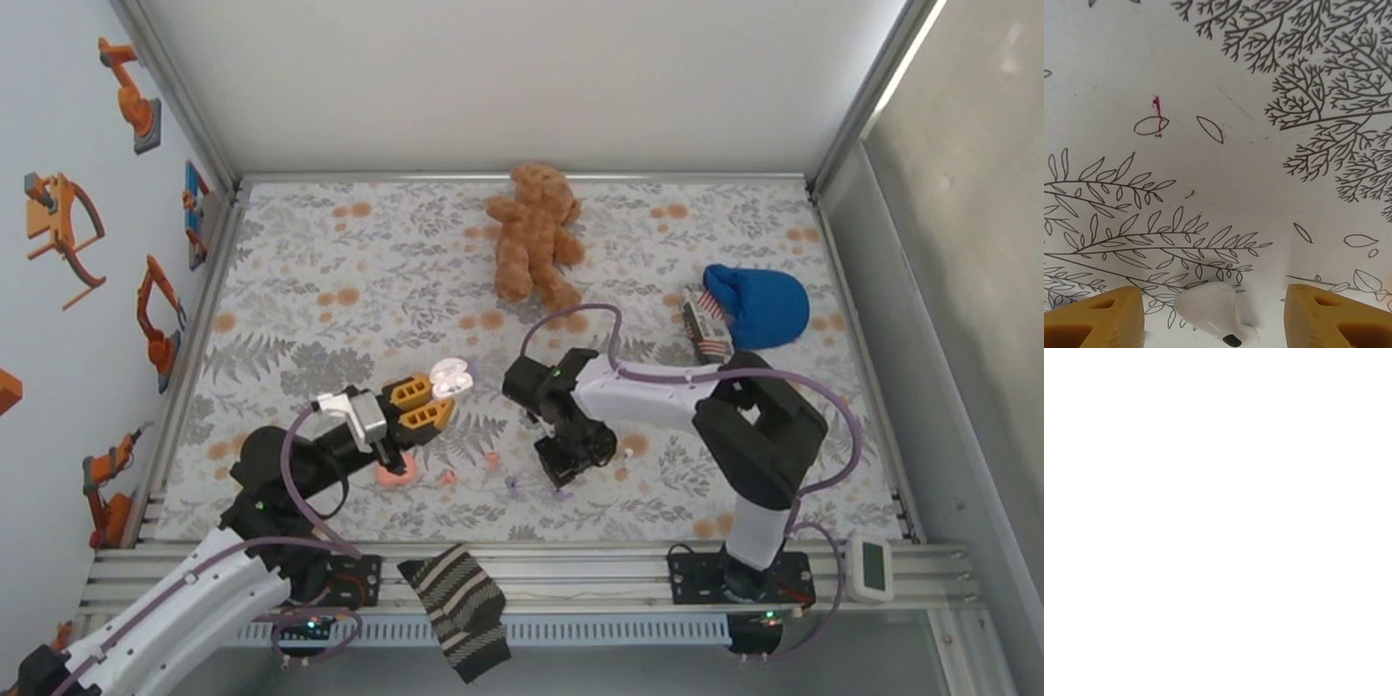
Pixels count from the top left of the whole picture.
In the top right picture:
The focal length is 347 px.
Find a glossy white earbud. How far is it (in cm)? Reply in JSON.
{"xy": [1209, 312], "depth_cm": 8.8}
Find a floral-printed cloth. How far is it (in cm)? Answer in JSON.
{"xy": [1195, 99], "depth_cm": 6.7}
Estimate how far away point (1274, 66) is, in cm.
6.4
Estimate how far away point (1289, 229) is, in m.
0.09
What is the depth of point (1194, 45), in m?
0.06
